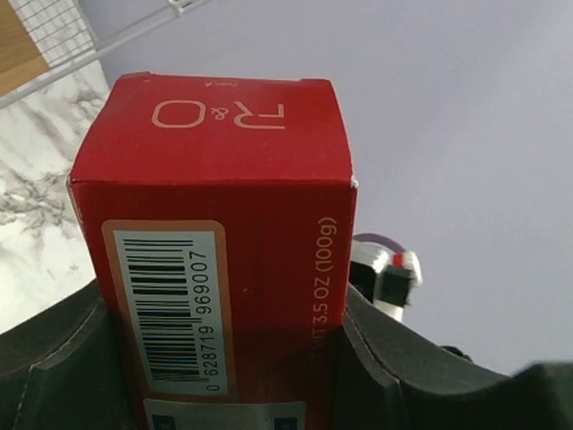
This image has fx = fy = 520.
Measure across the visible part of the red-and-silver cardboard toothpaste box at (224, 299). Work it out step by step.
Physical span ≈ 4.4 cm
Edges: (103, 295), (343, 304)
Apparent span = √((343 − 103)² + (304 − 295)²) = 240 px
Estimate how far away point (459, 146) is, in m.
0.73
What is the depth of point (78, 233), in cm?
56.0
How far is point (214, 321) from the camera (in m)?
0.10
